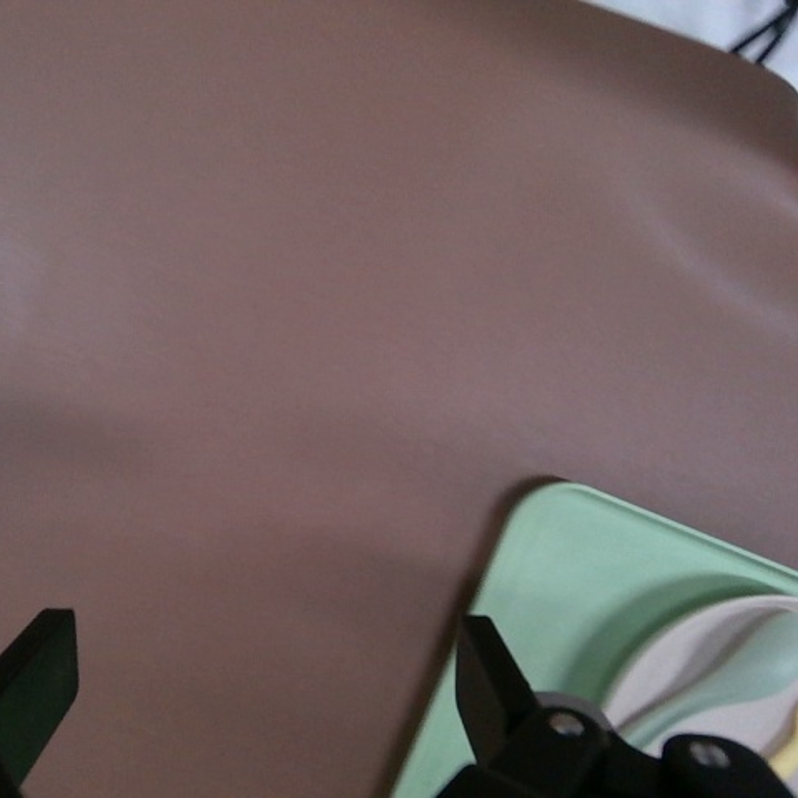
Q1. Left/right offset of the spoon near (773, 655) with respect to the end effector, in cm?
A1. Right 26.9 cm

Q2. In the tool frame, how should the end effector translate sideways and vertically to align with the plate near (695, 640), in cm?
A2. Right 23.1 cm, down 8.9 cm

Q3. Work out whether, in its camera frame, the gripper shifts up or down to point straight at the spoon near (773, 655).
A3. Down

